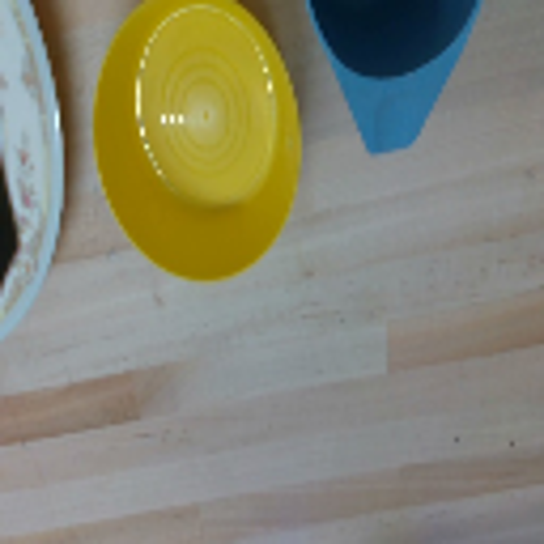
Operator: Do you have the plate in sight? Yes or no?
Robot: Yes.
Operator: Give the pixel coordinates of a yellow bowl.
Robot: <197, 133>
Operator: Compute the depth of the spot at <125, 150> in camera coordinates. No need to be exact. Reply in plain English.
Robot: Seen from the camera, the spot at <125, 150> lies at a depth of 13 inches.
